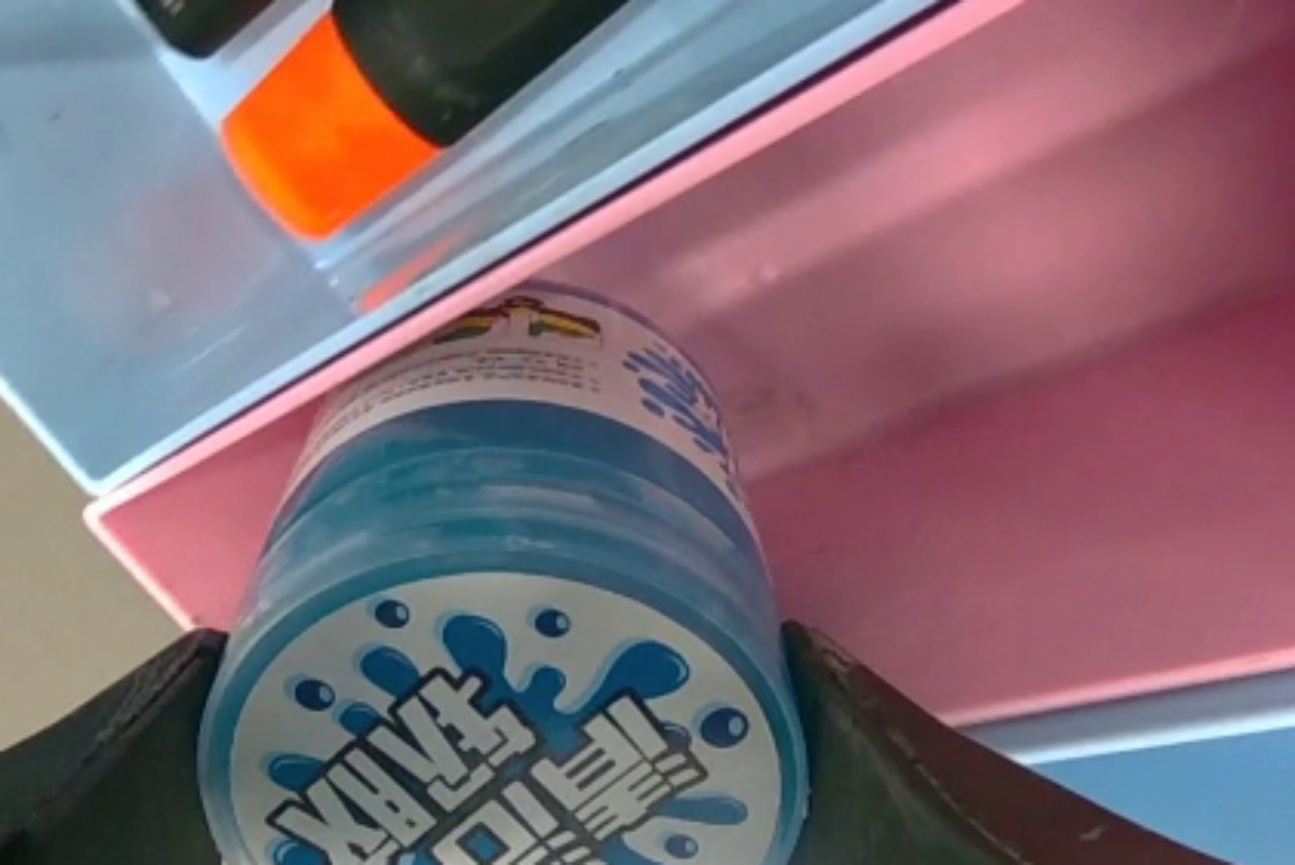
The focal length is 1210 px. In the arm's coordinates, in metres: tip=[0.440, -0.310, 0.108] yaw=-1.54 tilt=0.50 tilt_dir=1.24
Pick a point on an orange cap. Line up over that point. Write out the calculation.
Orange cap: at (318, 149)
Spot straight below the gripper: (503, 661)
Error right in the picture ≈ -0.062 m
Error up in the picture ≈ 0.033 m
Picture right, in the arm's axes = (cos(yaw), sin(yaw)) = (cos(-1.54), sin(-1.54)) = (0.031, -1.000)
Picture up, in the arm's axes = (-sin(yaw), cos(yaw)) = (1.000, 0.031)
Move = error right * picture right + error up * picture up = -0.062 * (0.031, -1.000) + 0.033 * (1.000, 0.031) = (0.031, 0.063) m
New position = tip + move = (0.440, -0.310) + (0.031, 0.063) = (0.471, -0.247) m
Length of the move = sqrt(0.031^2 + 0.063^2) = 0.070 m
Lined up before moving (within 0.02 m)? 0.070 >= 0.02, so no
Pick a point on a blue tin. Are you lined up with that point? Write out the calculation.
Blue tin: at (502, 764)
Spot straight below the gripper: (503, 661)
Error right in the picture ≈ 0.014 m
Error up in the picture ≈ 0.017 m (measured parallel to the ground, though from here the point appears below the landing spot)
Picture right, in the arm's axes = (cos(yaw), sin(yaw)) = (cos(-1.54), sin(-1.54)) = (0.031, -1.000)
Picture up, in the arm's axes = (-sin(yaw), cos(yaw)) = (1.000, 0.031)
Move = error right * picture right + error up * picture up = 0.014 * (0.031, -1.000) + 0.017 * (1.000, 0.031) = (0.017, -0.013) m
New position = tip + move = (0.440, -0.310) + (0.017, -0.013) = (0.457, -0.323) m
Length of the move = sqrt(0.017^2 + (-0.013)^2) = 0.021 m
Lined up (within 0.02 m)? 0.021 >= 0.02, so no
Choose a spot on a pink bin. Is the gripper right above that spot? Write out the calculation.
Pink bin: at (1071, 303)
Spot straight below the gripper: (503, 661)
Error right in the picture ≈ 0.050 m
Error up in the picture ≈ 0.021 m
Picture right, in the arm's axes = (cos(yaw), sin(yaw)) = (cos(-1.54), sin(-1.54)) = (0.031, -1.000)
Picture up, in the arm's axes = (-sin(yaw), cos(yaw)) = (1.000, 0.031)
Move = error right * picture right + error up * picture up = 0.050 * (0.031, -1.000) + 0.021 * (1.000, 0.031) = (0.023, -0.049) m
New position = tip + move = (0.440, -0.310) + (0.023, -0.049) = (0.463, -0.359) m
Length of the move = sqrt(0.023^2 + (-0.049)^2) = 0.054 m
Lined up (within 0.02 m)? 0.054 >= 0.02, so no
